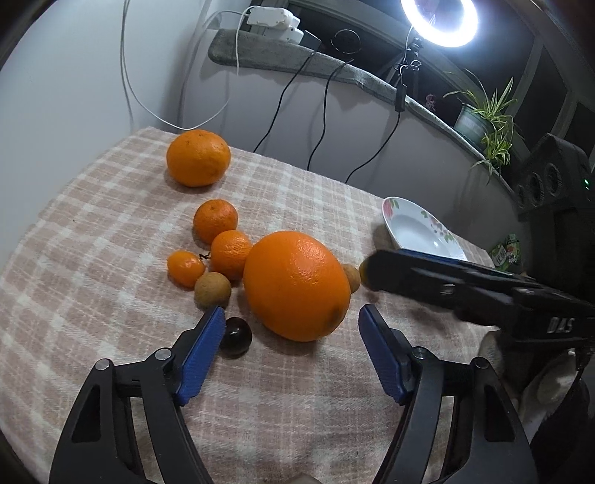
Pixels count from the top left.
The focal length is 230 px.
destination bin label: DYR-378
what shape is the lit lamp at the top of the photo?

a ring

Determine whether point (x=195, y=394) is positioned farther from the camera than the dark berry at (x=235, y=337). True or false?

false

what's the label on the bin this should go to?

DYR-378

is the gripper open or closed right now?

the gripper is open, with a gap between its blue-tipped fingers.

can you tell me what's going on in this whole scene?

a bunch of orange fruits and a few small brown and dark balls sit on a checked tablecloth, with a floral-rimmed plate toward the back. black gripper fingers with blue pads reach in from the bottom, and another dark piece of equipment comes in from the right. behind the table there's a ledge with cables, a bright light and a leafy plant.

